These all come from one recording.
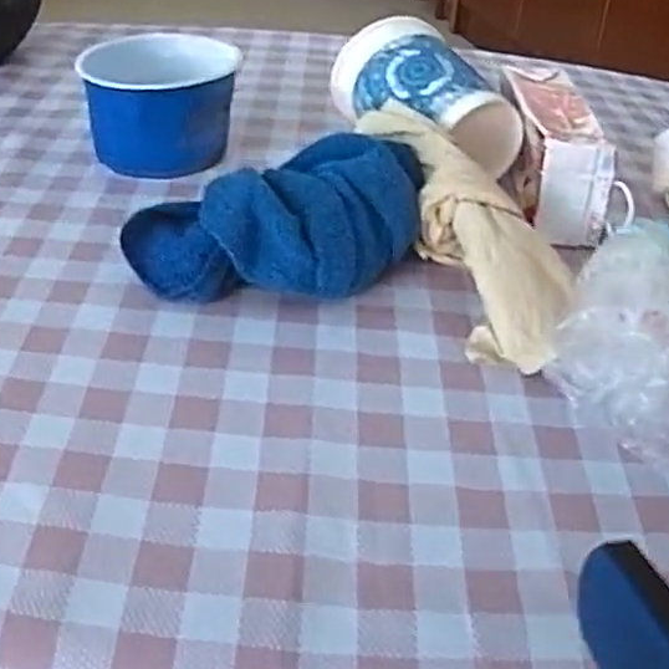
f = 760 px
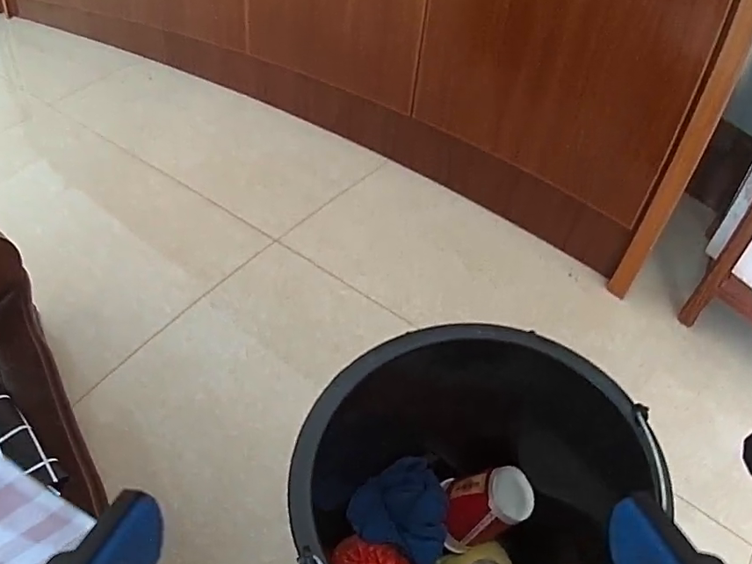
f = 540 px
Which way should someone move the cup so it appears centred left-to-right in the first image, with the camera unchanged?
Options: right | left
right
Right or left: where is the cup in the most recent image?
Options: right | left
right
